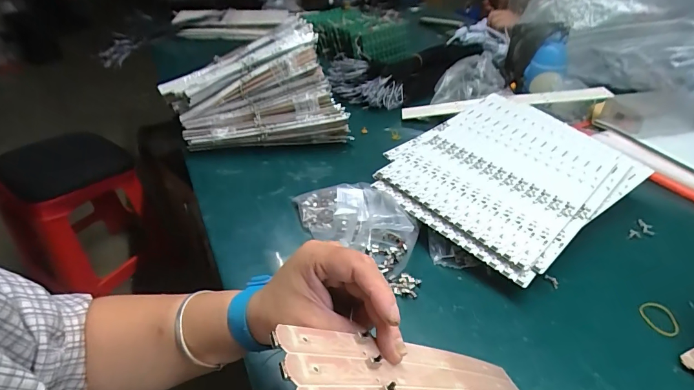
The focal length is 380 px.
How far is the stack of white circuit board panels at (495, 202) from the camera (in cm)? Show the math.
Endpoints: (373, 185), (649, 169)
Physical span ≈ 44.2 cm
Apparent span = sqrt((649 - 373)^2 + (185 - 169)^2) = 276 px
Distance = focal length * physical span / apparent span = 380 * 44.2 / 276 = 60.9 cm
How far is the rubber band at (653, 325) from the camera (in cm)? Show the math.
Endpoints: (641, 304), (676, 335)
Physical span ≈ 5.4 cm
Apparent span = sqrt((676 - 641)^2 + (335 - 304)^2) = 47 px
Distance = focal length * physical span / apparent span = 380 * 5.4 / 47 = 43.7 cm
